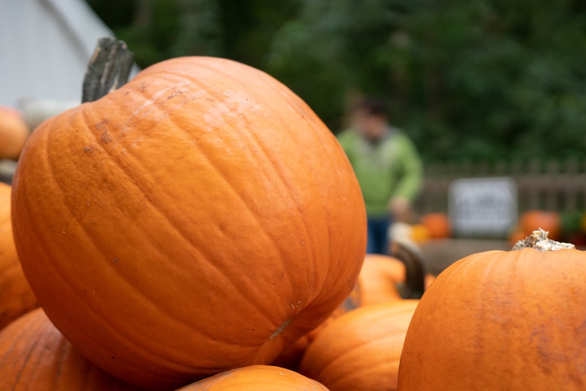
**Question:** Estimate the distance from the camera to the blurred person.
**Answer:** 15.9 feet

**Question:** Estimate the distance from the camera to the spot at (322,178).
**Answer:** 7.7 feet

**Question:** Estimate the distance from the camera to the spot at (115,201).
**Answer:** 7.5 feet

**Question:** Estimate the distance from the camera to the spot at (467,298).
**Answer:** 7.2 feet

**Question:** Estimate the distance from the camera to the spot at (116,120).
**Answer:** 7.6 feet

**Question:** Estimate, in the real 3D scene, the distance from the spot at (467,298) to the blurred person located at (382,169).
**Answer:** 8.8 feet

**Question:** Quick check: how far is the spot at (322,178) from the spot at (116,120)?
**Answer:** 2.0 feet

